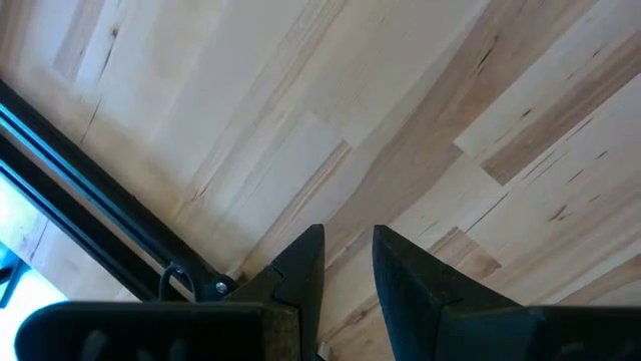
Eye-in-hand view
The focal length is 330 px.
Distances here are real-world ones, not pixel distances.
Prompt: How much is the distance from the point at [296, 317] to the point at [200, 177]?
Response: 0.243 metres

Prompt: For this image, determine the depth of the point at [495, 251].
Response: 0.226 metres

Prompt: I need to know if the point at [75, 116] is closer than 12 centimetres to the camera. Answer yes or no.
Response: no

